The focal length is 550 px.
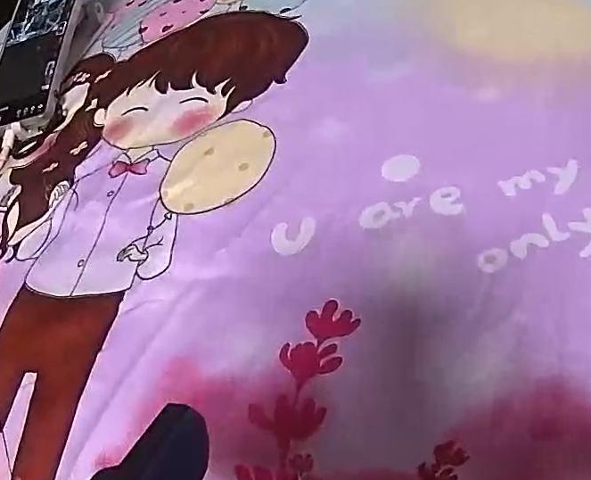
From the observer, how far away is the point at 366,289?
0.758 ft

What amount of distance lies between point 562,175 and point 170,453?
22.3 cm

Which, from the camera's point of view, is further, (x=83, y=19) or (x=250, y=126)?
(x=83, y=19)

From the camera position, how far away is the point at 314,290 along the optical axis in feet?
0.778

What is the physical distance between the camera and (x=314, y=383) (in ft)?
0.698

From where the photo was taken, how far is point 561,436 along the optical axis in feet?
0.570

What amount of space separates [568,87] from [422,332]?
17.2 centimetres

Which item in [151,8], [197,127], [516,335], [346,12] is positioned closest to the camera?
[516,335]

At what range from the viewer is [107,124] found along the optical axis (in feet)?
1.122

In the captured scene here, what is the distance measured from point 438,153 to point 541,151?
5.3cm

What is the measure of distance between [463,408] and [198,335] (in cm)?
11.7

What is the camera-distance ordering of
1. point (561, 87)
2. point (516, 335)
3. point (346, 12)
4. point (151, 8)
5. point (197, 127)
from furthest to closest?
point (151, 8) → point (346, 12) → point (197, 127) → point (561, 87) → point (516, 335)

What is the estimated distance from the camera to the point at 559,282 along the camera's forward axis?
21.0cm

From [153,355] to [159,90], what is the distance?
7.33 inches

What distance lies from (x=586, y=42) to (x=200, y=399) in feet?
0.990

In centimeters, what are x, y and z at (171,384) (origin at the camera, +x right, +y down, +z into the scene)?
(-5.5, 6.1, 22.8)

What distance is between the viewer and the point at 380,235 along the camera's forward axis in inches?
9.65

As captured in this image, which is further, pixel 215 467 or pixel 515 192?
pixel 515 192

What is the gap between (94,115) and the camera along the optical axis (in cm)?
35.3

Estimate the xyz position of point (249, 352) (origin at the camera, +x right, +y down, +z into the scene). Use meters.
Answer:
(-0.020, 0.047, 0.228)

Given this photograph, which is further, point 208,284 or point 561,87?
point 561,87

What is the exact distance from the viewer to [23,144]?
1.171 feet

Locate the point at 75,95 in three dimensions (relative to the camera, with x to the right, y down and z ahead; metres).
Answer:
(-0.169, -0.105, 0.377)
